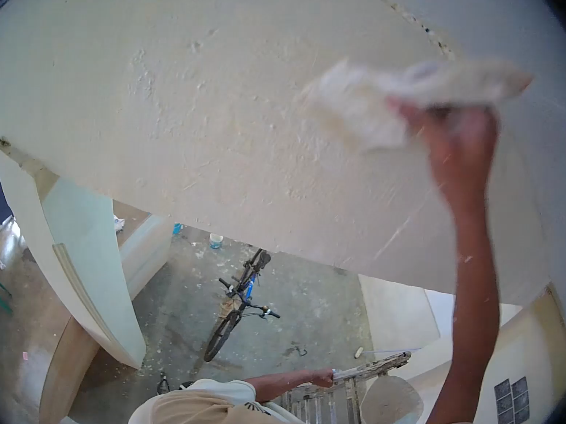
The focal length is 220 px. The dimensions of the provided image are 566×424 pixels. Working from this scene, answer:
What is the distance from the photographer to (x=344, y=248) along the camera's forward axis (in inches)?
14.35

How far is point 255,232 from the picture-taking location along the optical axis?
1.105ft

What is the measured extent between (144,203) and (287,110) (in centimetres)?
24.8

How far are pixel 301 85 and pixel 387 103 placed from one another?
4.17 inches

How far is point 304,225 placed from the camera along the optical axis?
1.086 feet

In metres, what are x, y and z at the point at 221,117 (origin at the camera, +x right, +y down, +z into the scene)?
(-0.068, -0.107, 0.232)

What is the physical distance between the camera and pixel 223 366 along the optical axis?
1.847 m

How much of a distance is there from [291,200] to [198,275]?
265.1cm

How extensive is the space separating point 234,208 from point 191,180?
73 millimetres

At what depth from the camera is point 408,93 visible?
0.124 m

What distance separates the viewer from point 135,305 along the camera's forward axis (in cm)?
194.8

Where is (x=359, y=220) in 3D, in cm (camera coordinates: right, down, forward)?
(11.6, 1.3, 32.7)

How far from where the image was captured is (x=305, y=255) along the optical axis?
0.368m

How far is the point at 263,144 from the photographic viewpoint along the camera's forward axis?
0.831ft

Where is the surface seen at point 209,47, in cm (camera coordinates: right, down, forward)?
(-7.6, -17.5, 18.0)

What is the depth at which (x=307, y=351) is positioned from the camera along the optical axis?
247.2 cm

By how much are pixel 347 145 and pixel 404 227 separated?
188mm

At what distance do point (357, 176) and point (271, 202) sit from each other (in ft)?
0.397
